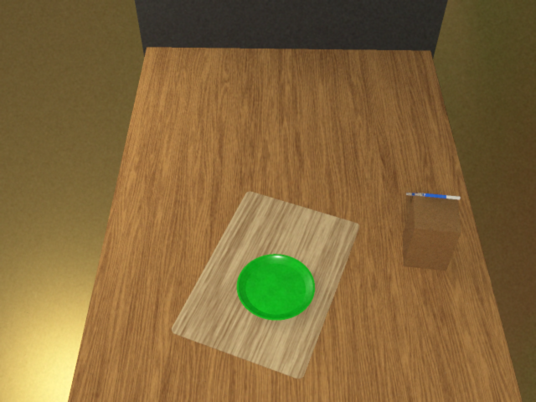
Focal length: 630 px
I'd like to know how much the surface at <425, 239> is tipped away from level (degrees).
90°
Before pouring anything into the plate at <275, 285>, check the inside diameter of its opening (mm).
129 mm
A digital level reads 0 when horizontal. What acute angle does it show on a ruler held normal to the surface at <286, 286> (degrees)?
90°
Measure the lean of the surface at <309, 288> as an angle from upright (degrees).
63°
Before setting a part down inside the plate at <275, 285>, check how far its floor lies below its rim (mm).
7 mm
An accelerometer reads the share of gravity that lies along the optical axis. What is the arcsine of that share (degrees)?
49°
